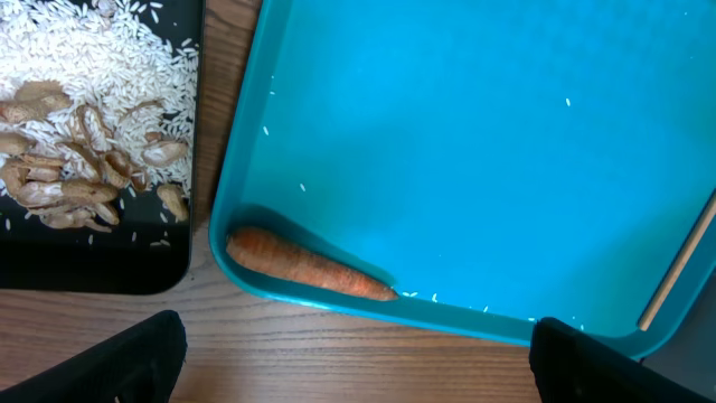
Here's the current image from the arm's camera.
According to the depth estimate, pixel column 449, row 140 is 252mm from the camera.
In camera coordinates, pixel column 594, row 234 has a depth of 301mm.
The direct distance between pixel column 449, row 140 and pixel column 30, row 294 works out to 295mm.
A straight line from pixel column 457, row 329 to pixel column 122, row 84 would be 282mm long.
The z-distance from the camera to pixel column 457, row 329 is 289mm.
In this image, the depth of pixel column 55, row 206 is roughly 213mm.
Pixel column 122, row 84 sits 198mm from the camera.
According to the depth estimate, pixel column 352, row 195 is 252mm from the camera.
